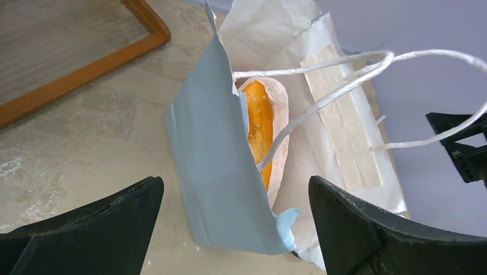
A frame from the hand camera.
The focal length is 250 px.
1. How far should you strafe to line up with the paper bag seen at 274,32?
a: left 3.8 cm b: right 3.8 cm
b
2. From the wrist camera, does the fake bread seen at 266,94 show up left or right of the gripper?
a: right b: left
a
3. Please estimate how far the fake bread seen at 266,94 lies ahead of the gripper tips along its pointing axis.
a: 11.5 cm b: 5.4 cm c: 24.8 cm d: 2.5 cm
a
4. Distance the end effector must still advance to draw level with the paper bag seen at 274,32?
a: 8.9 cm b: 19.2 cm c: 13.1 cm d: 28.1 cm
b
